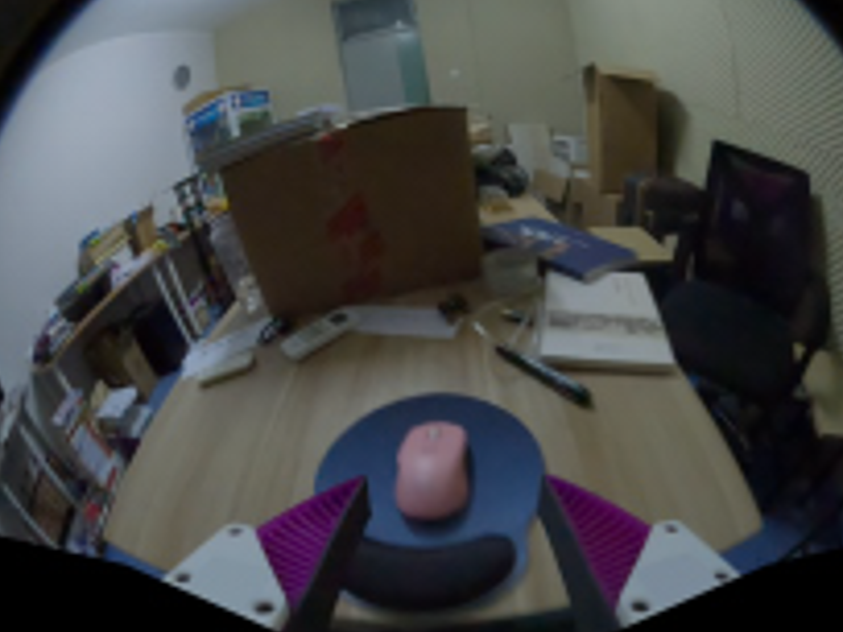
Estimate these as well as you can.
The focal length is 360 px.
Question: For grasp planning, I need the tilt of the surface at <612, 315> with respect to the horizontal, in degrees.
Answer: 1

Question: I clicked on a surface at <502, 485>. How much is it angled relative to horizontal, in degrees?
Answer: 0

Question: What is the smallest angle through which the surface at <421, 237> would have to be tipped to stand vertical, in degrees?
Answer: 1

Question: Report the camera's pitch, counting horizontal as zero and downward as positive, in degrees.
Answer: 32

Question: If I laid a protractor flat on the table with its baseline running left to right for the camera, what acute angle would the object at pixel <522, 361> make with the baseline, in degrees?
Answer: 55

